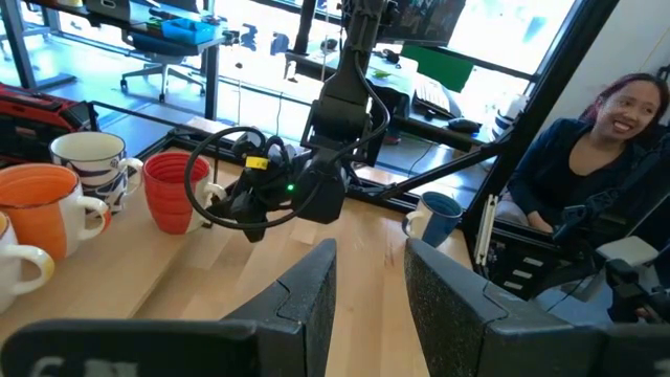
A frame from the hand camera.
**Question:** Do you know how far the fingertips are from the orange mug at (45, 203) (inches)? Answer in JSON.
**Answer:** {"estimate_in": 16.4}

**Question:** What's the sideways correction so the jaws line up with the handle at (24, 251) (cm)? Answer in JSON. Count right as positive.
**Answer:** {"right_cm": -32.3}

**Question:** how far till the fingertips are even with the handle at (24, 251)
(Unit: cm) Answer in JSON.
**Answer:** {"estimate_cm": 19.5}

